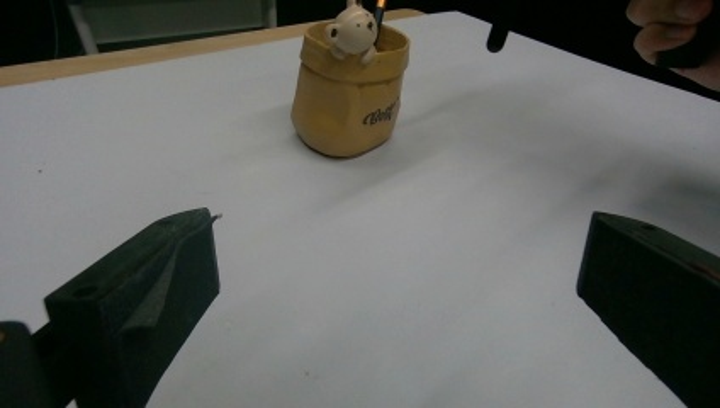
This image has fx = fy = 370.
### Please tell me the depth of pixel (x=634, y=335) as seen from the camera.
About 77 mm.

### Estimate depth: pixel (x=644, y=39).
About 241 mm.

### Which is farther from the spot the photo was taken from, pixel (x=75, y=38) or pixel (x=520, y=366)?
Pixel (x=75, y=38).

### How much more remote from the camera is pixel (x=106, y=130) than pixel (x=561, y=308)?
About 74 mm.

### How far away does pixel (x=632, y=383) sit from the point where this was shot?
About 172 mm.

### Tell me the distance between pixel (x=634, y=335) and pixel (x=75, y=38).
About 1839 mm.

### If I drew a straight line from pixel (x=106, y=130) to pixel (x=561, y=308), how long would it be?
About 329 mm.

